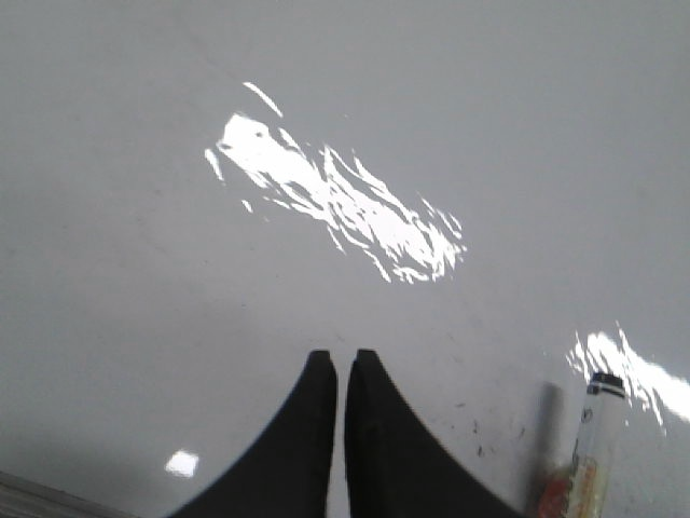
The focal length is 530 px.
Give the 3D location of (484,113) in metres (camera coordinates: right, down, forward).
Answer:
(0.069, -0.061, 0.264)

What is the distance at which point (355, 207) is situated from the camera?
224 mm

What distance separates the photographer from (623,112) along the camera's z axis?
0.32 metres

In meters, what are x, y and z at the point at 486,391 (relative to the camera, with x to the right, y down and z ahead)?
(0.064, 0.070, 0.243)

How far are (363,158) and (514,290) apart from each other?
101 mm

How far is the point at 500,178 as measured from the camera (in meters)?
0.26

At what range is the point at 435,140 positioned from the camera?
0.813 ft

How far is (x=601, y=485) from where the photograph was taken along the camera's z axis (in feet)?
0.74

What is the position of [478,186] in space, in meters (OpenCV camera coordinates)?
(0.064, -0.025, 0.257)

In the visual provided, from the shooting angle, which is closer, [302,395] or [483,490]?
[483,490]

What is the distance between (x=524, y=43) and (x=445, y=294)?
0.465 ft

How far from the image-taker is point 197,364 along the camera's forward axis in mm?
186

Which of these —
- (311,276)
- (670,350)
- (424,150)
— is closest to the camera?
(311,276)

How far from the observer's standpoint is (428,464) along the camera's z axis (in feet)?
0.24

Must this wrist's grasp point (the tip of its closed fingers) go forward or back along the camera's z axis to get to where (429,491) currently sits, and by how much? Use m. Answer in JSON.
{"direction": "back", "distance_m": 0.050}

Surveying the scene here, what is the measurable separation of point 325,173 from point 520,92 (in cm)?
12.5

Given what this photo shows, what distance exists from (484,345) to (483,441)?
0.04 meters

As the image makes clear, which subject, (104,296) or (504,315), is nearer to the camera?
(104,296)

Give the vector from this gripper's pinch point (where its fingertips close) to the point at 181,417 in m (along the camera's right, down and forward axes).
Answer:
(-0.055, 0.028, 0.065)

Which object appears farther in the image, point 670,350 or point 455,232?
point 670,350

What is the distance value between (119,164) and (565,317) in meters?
0.22

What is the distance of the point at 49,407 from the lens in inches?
6.46

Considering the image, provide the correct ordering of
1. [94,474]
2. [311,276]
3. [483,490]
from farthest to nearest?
[311,276]
[94,474]
[483,490]

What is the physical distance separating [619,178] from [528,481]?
17.4cm

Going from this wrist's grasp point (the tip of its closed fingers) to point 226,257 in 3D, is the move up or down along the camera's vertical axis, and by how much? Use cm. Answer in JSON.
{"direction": "up", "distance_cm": 2.6}

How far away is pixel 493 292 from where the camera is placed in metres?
0.25

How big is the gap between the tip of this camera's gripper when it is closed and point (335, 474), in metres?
0.10
